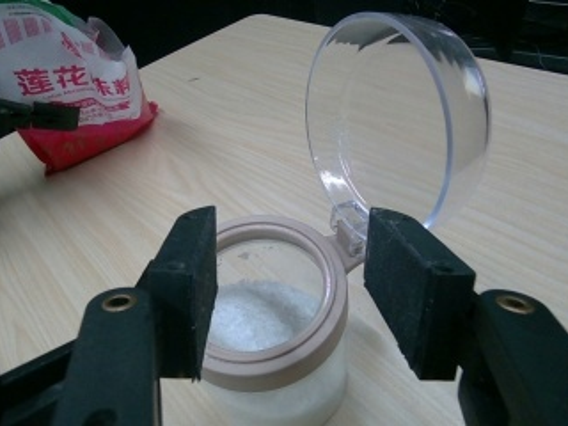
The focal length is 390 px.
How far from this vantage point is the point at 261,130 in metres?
0.409

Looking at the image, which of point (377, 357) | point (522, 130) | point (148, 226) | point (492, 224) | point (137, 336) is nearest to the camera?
point (137, 336)

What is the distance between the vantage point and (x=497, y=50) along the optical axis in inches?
59.99

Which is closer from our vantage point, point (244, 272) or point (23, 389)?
point (23, 389)

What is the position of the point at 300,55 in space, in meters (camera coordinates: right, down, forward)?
(0.022, -0.214, 0.527)

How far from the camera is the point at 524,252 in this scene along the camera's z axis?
10.57 inches

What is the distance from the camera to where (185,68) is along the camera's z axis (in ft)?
1.796

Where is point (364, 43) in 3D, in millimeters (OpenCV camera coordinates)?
(29, -61, 140)

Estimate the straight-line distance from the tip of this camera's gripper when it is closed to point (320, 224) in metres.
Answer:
0.196

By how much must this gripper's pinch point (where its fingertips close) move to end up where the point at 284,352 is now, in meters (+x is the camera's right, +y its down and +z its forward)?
(-0.001, 0.044, 0.028)

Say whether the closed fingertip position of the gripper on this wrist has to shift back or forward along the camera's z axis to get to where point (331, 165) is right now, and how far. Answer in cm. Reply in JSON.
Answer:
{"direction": "forward", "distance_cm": 6.2}

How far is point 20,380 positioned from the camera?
0.059m

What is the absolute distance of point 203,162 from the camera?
0.383 m

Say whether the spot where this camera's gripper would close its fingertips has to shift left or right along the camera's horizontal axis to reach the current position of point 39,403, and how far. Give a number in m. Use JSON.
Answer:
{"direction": "left", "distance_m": 0.041}

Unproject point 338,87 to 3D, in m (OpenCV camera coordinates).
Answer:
(0.022, -0.052, 0.161)

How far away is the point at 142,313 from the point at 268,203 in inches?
10.51

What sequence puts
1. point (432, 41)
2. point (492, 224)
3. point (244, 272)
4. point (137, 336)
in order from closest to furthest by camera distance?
point (137, 336)
point (432, 41)
point (244, 272)
point (492, 224)

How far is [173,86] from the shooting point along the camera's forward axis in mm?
510

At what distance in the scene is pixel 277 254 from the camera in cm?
18.9

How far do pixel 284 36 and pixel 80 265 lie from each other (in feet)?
1.465

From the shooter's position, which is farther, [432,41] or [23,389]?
[432,41]

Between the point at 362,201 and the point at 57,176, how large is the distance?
35.8 cm

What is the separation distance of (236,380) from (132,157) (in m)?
0.327

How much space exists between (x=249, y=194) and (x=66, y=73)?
0.193 meters

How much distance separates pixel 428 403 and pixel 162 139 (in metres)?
0.352

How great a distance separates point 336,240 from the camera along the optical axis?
0.180 m
